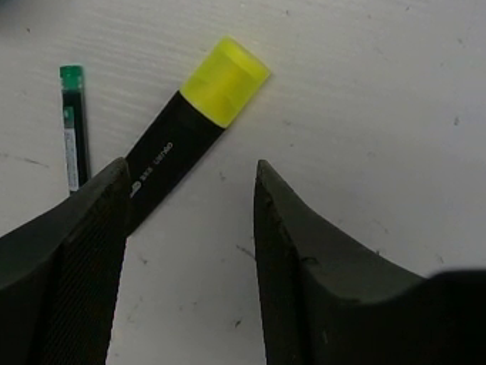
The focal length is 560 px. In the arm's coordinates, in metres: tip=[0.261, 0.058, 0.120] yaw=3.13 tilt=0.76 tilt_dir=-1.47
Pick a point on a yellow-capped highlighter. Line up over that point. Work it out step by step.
Yellow-capped highlighter: pixel (211, 97)
Where the gripper would land: (222, 118)
Gap right in the image ≈ -0.005 m
Gap up in the image ≈ 0.009 m
Image right, in the arm's axes = (cos(yaw), sin(yaw)) = (cos(3.13), sin(3.13)) = (-1.000, 0.012)
Image up, in the arm's axes = (-sin(yaw), cos(yaw)) = (-0.012, -1.000)
Move = gap right × image right + gap up × image up = -0.005 × (-1.000, 0.012) + 0.009 × (-0.012, -1.000) = (0.005, -0.009) m
Target = tip + move = (0.261, 0.058) + (0.005, -0.009) = (0.266, 0.049) m
Distance to move = √(0.005² + (-0.009)²) = 0.010 m
Lined up to begin with (within 0.02 m)? 0.010 < 0.02, so yes
